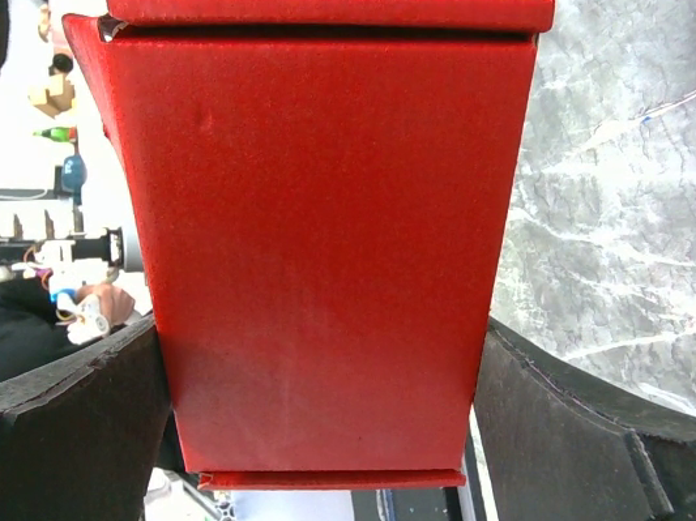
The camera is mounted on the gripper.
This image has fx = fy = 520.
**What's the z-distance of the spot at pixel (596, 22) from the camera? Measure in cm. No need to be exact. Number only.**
20

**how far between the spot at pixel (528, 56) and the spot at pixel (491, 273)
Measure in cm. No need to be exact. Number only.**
5

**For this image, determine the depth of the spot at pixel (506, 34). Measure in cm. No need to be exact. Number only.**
10

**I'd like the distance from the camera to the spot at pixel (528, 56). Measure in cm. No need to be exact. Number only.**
10

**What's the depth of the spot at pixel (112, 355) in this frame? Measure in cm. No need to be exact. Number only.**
10

